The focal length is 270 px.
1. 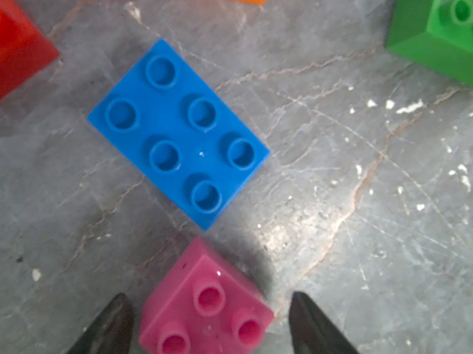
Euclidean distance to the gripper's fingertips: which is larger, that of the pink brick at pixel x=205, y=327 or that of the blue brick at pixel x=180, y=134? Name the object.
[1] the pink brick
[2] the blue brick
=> 2
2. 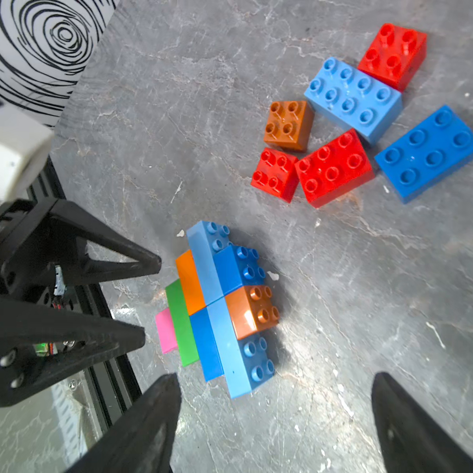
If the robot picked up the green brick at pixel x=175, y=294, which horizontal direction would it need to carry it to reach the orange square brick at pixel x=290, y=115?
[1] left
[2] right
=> 2
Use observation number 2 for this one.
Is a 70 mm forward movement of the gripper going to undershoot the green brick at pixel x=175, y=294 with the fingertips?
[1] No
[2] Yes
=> 2
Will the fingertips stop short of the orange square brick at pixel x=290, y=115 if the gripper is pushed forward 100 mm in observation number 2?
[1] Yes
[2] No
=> 1
